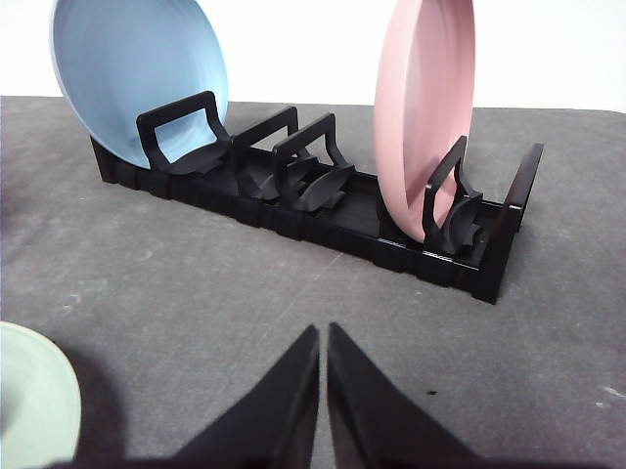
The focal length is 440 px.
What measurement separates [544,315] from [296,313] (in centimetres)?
16.9

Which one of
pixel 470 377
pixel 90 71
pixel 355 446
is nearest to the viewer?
pixel 355 446

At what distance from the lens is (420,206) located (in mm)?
334

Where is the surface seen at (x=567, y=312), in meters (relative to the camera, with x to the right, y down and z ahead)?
(0.170, 0.054, 0.307)

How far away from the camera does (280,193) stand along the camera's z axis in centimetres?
37.2

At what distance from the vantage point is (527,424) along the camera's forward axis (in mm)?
235

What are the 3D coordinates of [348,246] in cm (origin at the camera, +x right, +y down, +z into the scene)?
(2.2, 1.1, 35.9)

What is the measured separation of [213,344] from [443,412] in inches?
5.59

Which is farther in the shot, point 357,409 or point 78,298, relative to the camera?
point 78,298

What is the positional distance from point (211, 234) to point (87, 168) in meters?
0.21

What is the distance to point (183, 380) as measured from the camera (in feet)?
0.84

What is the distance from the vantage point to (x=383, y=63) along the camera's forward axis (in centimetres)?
26.0

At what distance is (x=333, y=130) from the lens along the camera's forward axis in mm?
438

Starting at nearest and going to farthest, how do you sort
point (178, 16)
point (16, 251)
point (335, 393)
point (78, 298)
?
point (335, 393) < point (78, 298) < point (16, 251) < point (178, 16)

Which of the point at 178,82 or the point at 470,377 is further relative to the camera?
the point at 178,82

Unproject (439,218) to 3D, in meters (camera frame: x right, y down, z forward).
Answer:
(0.100, -0.013, 0.374)

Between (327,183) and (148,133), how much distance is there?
6.91 inches

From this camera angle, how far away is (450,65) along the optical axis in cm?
38.5

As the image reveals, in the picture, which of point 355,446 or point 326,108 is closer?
point 355,446

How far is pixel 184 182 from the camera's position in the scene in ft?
1.38

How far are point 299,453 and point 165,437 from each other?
17.3 cm

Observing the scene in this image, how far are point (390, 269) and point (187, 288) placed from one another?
15.4 centimetres

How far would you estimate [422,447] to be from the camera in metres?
0.07
